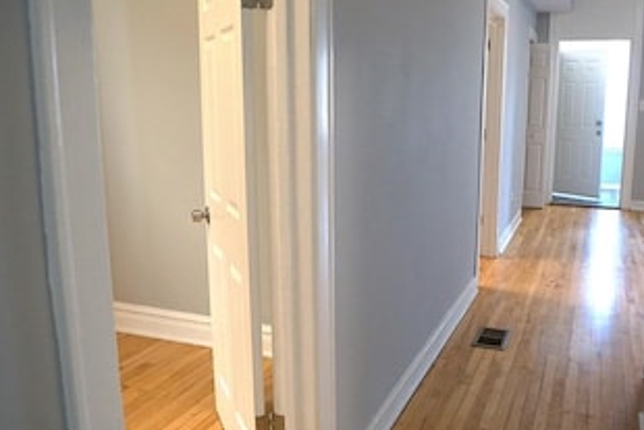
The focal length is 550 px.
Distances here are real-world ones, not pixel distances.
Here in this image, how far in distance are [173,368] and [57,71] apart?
2308mm

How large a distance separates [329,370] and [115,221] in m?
1.86

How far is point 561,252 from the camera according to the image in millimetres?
4562

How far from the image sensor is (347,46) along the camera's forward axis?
5.52 ft

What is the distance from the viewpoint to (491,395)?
2.47 m

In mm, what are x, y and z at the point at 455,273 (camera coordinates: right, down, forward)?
(826, 350, 3231)

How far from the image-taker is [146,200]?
122 inches

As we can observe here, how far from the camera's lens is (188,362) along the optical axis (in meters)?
2.98

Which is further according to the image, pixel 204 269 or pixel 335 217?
pixel 204 269

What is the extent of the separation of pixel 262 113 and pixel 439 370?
1548 millimetres

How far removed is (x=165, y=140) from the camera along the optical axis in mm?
2978

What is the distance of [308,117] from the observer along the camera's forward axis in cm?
155

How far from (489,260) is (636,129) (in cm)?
298

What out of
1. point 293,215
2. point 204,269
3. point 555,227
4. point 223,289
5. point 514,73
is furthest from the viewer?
point 555,227

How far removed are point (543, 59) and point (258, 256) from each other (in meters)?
5.44

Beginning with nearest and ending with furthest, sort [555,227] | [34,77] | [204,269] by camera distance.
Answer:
[34,77] < [204,269] < [555,227]

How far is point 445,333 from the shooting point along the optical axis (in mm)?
3026

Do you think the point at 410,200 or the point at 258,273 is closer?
the point at 258,273

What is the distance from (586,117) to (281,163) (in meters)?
6.25

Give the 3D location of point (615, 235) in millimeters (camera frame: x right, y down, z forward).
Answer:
(2941, 215, 4998)

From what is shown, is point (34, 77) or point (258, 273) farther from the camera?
point (258, 273)

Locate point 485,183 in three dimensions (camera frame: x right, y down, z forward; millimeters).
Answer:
(1335, -253, 4251)

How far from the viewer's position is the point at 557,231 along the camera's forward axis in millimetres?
5255
